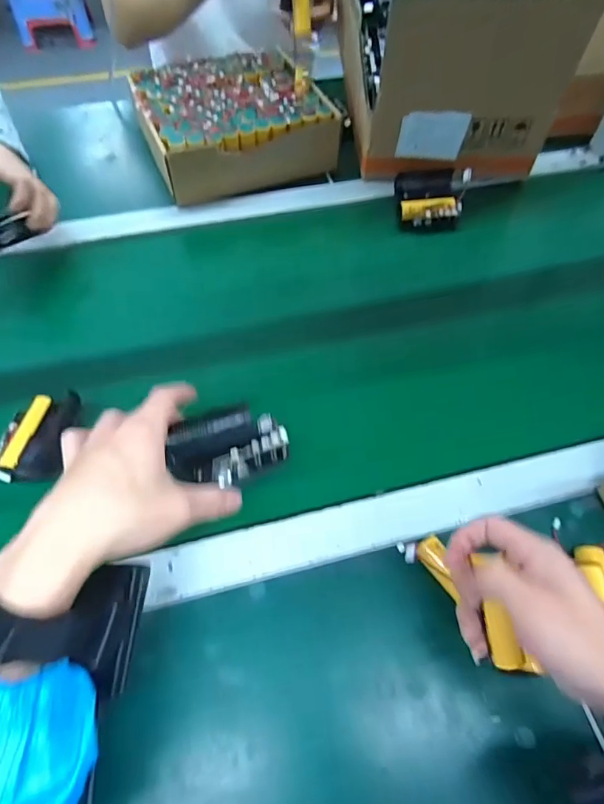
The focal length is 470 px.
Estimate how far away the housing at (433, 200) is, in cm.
62.1
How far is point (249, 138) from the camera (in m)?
0.623
